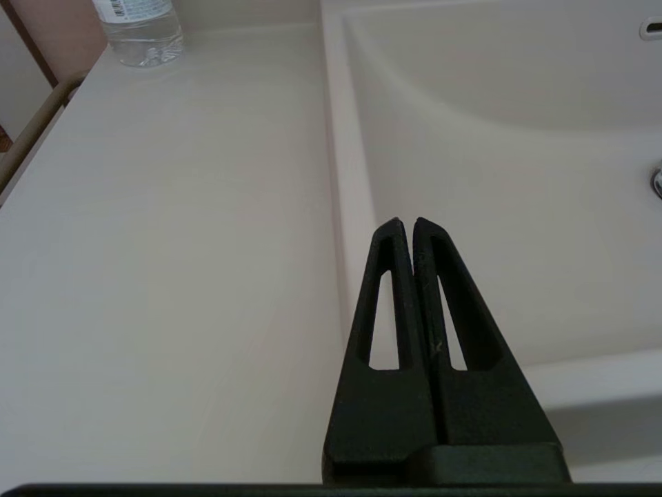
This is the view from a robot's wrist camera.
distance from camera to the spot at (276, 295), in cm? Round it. about 26 centimetres
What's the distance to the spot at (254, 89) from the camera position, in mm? about 411 millimetres
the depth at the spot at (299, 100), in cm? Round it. about 39 centimetres
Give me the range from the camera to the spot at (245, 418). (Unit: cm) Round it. about 21 centimetres
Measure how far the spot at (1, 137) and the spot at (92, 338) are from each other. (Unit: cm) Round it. about 50 centimetres
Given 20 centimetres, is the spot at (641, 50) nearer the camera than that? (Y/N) N
